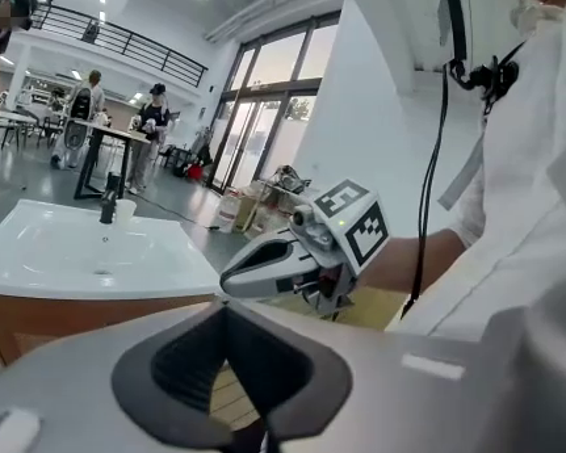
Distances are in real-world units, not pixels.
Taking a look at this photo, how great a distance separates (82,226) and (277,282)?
602mm

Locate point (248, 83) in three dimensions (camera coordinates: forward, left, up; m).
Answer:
(4.176, 0.675, 3.567)

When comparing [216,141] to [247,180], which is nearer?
[247,180]

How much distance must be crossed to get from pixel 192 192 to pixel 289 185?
2250 mm

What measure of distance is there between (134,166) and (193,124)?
371.2cm

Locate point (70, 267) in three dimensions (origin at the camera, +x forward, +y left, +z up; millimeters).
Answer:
(267, 441, -105)

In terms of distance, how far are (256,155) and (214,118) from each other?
7.836 feet

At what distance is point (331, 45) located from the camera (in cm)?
289.7

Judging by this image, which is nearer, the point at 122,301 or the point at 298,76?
the point at 122,301

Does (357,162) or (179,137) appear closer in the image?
(357,162)

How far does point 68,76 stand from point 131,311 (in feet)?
20.300

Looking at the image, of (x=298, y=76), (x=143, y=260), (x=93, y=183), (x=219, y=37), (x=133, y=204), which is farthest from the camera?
(x=219, y=37)

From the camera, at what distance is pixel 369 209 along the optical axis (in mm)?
200

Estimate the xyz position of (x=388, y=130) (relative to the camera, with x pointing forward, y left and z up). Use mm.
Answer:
(2236, -1327, 1110)

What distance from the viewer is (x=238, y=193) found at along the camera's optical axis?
2.544 metres

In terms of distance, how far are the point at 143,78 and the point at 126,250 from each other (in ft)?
19.004

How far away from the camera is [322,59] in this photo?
301.7cm

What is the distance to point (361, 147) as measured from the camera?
2.412 metres

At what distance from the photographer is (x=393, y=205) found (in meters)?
2.197

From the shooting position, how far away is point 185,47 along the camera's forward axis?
373.9 cm

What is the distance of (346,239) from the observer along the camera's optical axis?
0.636 ft

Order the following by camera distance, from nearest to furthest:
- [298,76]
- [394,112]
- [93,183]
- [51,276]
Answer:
[51,276] → [93,183] → [394,112] → [298,76]

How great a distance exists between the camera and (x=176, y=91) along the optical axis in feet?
13.605
